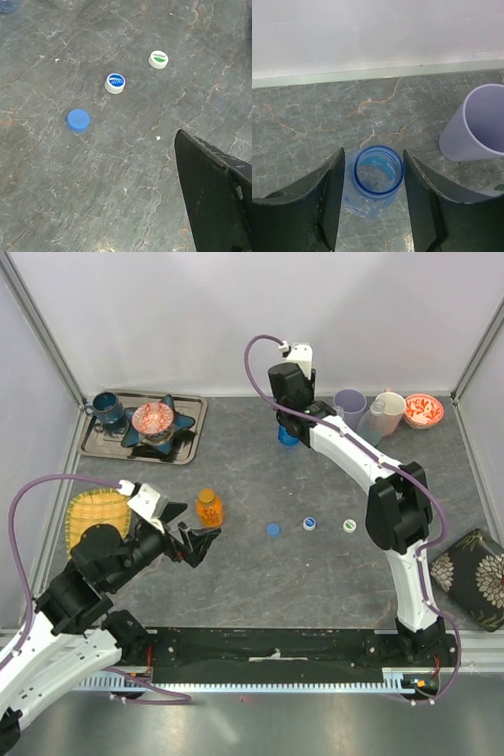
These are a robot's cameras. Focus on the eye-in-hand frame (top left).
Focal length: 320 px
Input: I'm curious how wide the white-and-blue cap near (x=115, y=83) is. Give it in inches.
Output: Maybe 1.2 inches.
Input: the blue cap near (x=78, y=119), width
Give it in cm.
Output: Maybe 3.4 centimetres.
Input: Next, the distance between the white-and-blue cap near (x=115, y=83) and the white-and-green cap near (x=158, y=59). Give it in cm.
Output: Roughly 10.2 centimetres.
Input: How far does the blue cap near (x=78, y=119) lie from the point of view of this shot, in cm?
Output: It's about 46.2 centimetres away.
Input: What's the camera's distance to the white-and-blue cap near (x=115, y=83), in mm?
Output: The depth is 504 millimetres.
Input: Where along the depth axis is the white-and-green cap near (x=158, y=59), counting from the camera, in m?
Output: That's 0.552 metres.
